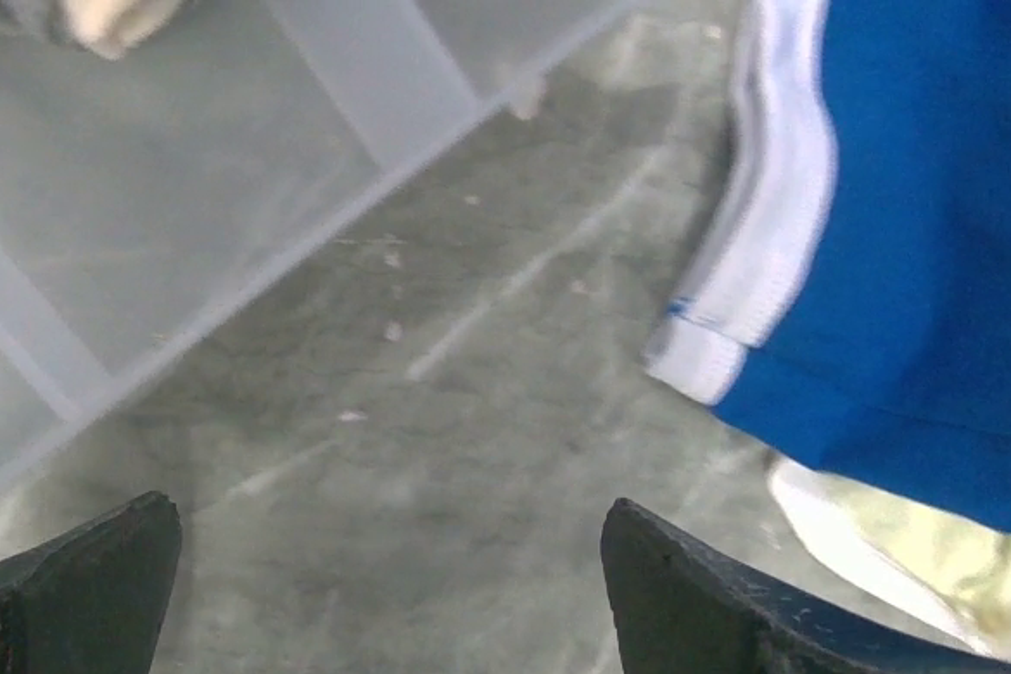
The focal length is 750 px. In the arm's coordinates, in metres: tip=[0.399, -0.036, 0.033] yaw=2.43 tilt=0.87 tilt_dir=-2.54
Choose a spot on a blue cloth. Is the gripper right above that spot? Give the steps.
Blue cloth: at (934, 379)
Where the gripper would land: (364, 492)
Gap right in the picture ≈ 0.123 m
Gap up in the picture ≈ 0.027 m
Picture right, in the arm's axes = (cos(yaw), sin(yaw)) = (cos(2.43), sin(2.43)) = (-0.757, 0.653)
Picture up, in the arm's axes = (-sin(yaw), cos(yaw)) = (-0.653, -0.757)
Move = gap right × picture right + gap up × picture up = 0.123 × (-0.757, 0.653) + 0.027 × (-0.653, -0.757) = (-0.111, 0.060) m
Target = tip + move = (0.399, -0.036) + (-0.111, 0.060) = (0.288, 0.024) m
Length of the move = √((-0.111)² + 0.060²) = 0.126 m
Lined up (within 0.02 m)? 0.126 ≥ 0.02, so no
